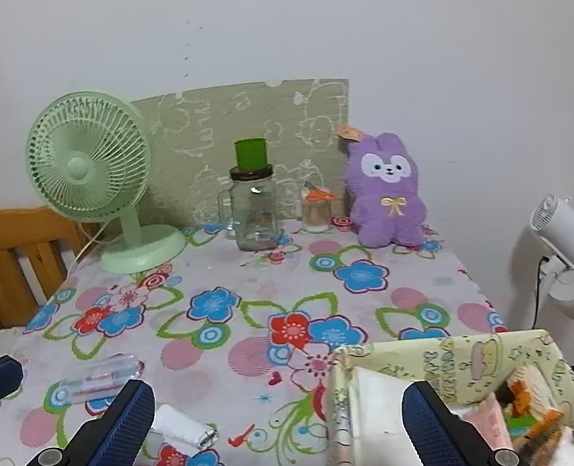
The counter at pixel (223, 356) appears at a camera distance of 37.7 cm.
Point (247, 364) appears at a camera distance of 36.5 cm.
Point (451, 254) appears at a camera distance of 56.1 cm.
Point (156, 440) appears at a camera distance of 27.2 cm.
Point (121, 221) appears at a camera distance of 59.8 cm.
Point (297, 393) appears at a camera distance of 32.3 cm.
